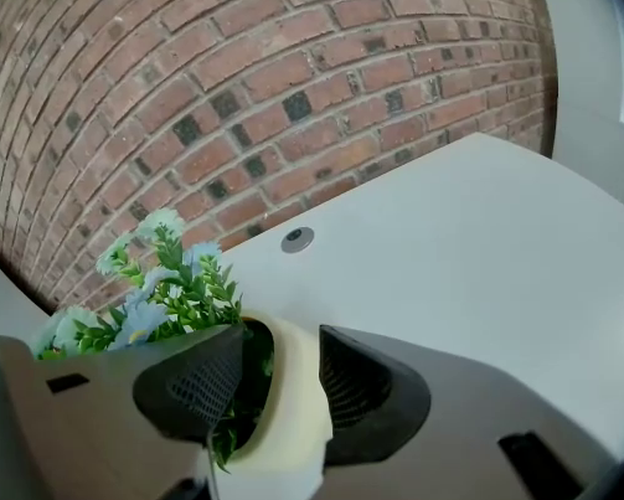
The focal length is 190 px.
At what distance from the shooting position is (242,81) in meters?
0.211

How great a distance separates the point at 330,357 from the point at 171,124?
372 millimetres

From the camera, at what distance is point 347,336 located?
0.086m

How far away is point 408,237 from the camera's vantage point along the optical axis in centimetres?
23.3

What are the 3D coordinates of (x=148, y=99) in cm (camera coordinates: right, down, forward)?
(-25.3, -24.1, 17.7)

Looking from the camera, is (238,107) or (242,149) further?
(242,149)

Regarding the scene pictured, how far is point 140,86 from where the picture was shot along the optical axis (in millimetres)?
158

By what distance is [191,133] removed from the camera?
23.7cm

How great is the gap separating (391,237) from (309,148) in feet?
0.672

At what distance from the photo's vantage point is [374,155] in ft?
1.123

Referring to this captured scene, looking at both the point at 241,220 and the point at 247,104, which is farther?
the point at 241,220

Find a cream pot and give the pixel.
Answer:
[288,408]

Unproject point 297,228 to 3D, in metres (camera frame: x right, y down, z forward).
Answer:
(-0.025, -0.037, 0.324)

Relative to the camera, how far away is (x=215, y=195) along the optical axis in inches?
12.40

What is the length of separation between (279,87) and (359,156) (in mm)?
189

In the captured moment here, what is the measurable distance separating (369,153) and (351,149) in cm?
3.9

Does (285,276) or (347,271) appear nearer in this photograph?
(347,271)

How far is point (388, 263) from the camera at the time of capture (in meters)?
0.221
